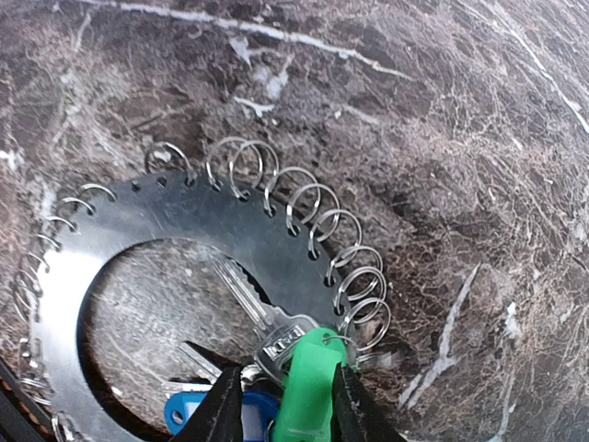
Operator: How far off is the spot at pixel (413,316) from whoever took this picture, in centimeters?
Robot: 12.0 centimetres.
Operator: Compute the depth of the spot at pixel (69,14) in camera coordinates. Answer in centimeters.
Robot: 14.2 centimetres.
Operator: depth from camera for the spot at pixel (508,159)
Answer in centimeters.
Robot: 13.6 centimetres.
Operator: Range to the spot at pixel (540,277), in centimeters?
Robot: 12.6 centimetres.
